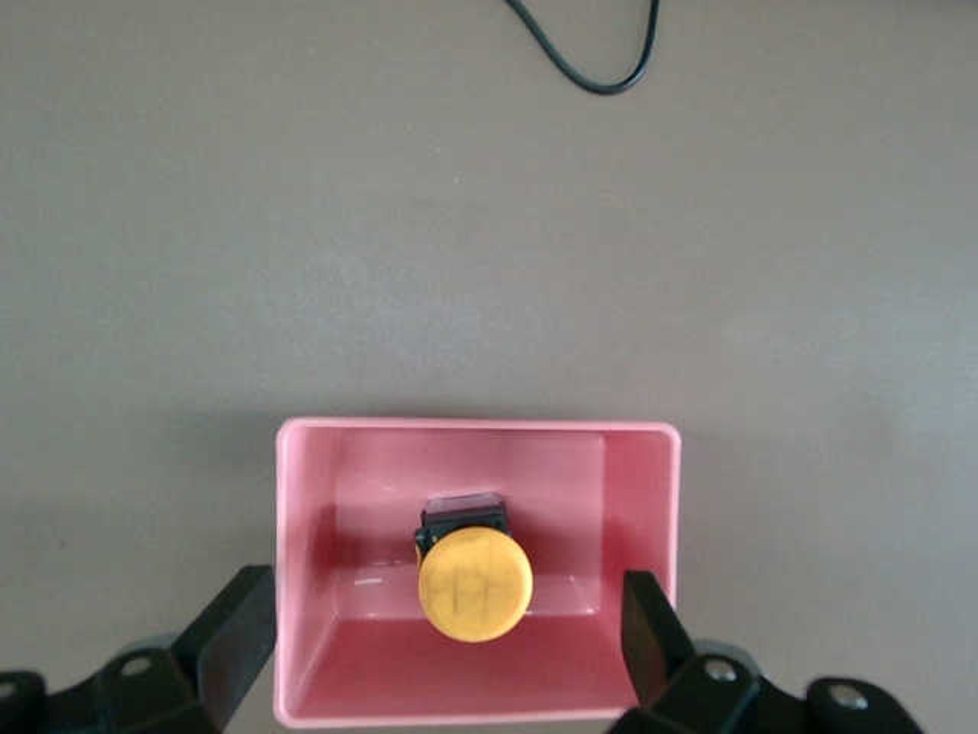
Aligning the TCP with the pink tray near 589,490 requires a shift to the right.
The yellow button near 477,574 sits 35 mm from the gripper's fingertips.
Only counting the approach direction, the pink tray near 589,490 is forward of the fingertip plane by 120 mm.
